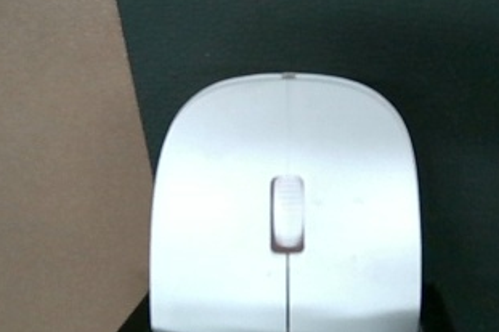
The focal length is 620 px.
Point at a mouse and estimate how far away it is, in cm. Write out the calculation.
Pixel: (286, 246)
Edges: (151, 276), (421, 276)
Size in the image = 421 - 151 = 270 px
Real size ≈ 5.6 cm
Distance = focal length * real size / size in the image = 620 * 5.6 / 270 = 12.9 cm
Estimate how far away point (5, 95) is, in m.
0.163
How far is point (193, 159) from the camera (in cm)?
12.8
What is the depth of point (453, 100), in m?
0.153
